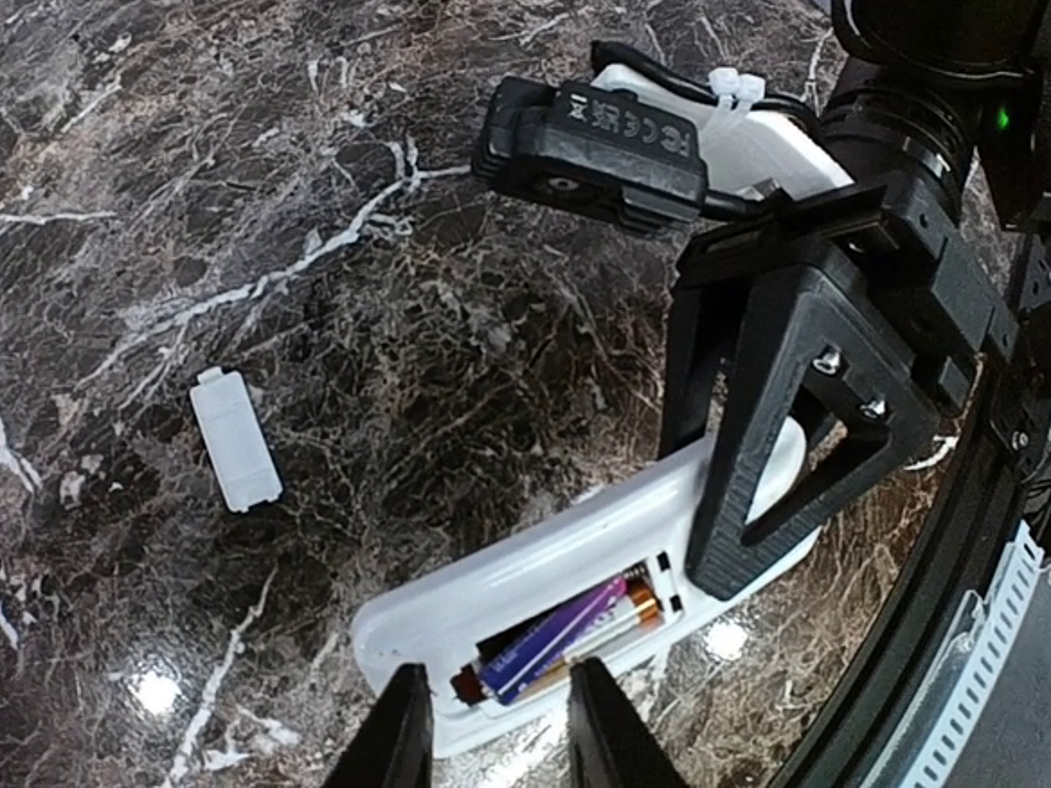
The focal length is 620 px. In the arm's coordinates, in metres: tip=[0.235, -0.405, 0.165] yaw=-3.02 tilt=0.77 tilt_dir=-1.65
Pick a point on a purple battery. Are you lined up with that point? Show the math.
Purple battery: pixel (535, 652)
Spot straight below the gripper: (466, 652)
Error right in the picture ≈ 0.016 m
Error up in the picture ≈ 0.000 m
Picture right, in the arm's axes = (cos(yaw), sin(yaw)) = (cos(-3.02), sin(-3.02)) = (-0.993, -0.121)
Picture up, in the arm's axes = (-sin(yaw), cos(yaw)) = (0.121, -0.993)
Move = error right × picture right + error up × picture up = 0.016 × (-0.993, -0.121) + 0.000 × (0.121, -0.993) = (-0.016, -0.002) m
Target = tip + move = (0.235, -0.405) + (-0.016, -0.002) = (0.219, -0.407) m
Distance to move = √((-0.016)² + (-0.002)²) = 0.016 m
Lined up (within 0.02 m)? 0.016 < 0.02, so yes
